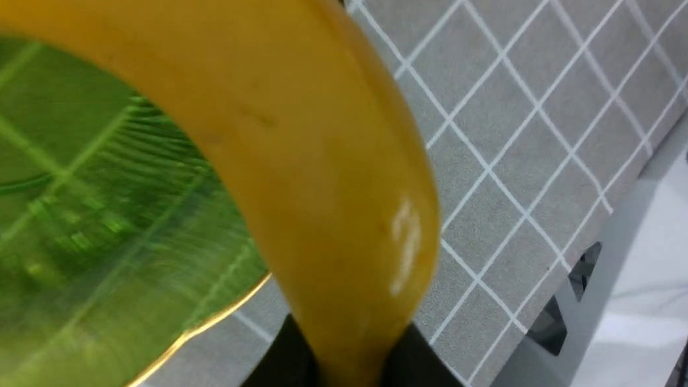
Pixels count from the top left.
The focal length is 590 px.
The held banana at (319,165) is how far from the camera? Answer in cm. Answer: Around 8.9 cm.
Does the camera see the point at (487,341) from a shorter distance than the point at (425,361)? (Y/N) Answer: N.
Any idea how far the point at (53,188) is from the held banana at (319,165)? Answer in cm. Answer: Around 17.1 cm.
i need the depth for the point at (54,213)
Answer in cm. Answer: Around 22.4 cm.
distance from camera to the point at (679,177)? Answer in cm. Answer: Around 39.8 cm.
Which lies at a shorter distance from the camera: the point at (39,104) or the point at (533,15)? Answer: The point at (39,104).
